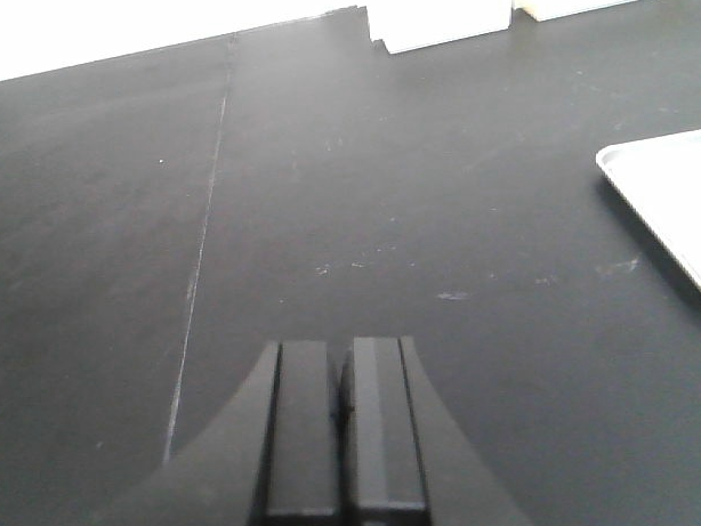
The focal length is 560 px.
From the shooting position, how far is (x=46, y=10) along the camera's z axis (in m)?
0.716

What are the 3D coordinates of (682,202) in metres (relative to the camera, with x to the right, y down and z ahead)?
(0.185, -0.034, 0.320)

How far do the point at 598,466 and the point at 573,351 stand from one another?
0.055m

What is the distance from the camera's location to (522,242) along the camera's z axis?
0.325 meters

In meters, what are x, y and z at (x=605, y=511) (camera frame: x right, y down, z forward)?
(0.091, 0.089, 0.210)

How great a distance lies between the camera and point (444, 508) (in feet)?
0.233

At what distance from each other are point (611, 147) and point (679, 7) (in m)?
0.300

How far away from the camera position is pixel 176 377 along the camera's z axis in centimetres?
29.0

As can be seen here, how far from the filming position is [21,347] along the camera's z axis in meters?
0.325

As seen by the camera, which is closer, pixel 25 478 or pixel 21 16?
pixel 25 478

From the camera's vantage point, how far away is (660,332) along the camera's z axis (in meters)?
0.264

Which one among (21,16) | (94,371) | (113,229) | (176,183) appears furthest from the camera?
(21,16)

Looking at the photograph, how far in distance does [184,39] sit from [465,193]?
0.560m

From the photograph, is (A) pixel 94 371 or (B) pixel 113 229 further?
(B) pixel 113 229

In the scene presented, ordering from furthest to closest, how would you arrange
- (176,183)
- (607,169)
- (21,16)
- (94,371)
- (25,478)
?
(21,16) > (176,183) > (607,169) > (94,371) > (25,478)

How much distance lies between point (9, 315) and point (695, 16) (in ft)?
2.038

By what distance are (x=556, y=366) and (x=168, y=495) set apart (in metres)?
0.222

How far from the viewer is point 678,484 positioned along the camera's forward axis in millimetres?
214

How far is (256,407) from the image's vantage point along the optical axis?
0.091 metres

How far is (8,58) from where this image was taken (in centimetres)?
75.0

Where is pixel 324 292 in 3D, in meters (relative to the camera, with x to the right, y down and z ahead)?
(-0.015, 0.017, 0.319)

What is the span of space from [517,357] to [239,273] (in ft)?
0.557

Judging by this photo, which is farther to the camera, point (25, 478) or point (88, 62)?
point (88, 62)
